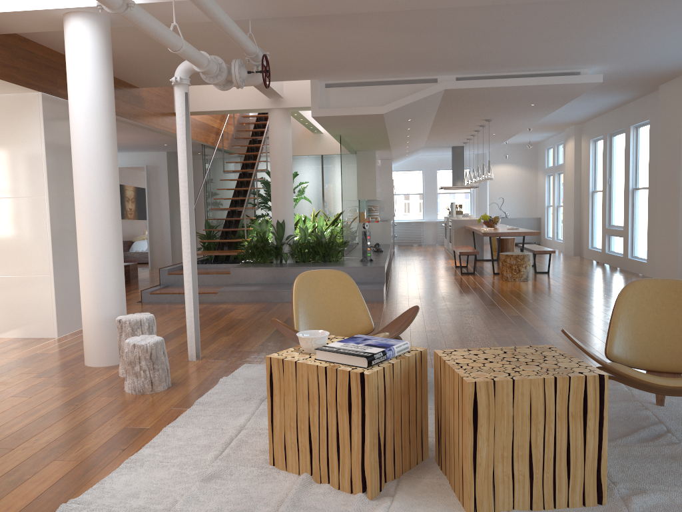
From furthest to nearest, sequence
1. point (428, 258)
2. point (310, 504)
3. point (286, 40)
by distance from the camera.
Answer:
point (428, 258), point (286, 40), point (310, 504)

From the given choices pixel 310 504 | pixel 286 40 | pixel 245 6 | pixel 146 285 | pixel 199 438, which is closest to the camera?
pixel 310 504

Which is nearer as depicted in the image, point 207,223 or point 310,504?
point 310,504

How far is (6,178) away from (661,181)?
7939 mm

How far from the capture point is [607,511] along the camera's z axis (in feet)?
7.28

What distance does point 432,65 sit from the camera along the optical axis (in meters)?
6.59

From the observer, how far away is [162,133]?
852cm

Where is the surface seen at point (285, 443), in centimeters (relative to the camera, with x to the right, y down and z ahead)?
(-25, 83, 261)

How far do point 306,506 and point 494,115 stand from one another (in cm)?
807

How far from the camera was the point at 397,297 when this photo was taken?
24.5ft

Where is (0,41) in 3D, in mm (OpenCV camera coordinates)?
(-2790, -1753, 4836)

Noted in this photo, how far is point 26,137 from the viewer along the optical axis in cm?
544

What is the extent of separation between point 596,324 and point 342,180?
4.75m

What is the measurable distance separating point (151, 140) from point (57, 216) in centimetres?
462

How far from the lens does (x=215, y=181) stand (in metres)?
10.7

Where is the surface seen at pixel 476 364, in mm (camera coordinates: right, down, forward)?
(554, 442, 2412)

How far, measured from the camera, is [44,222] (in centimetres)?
549

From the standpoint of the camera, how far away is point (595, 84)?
6.96m

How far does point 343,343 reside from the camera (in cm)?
264

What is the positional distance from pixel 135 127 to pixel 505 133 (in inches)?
276

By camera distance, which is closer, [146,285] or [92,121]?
[92,121]

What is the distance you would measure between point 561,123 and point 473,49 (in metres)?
6.73

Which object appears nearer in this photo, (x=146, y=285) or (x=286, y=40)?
(x=286, y=40)
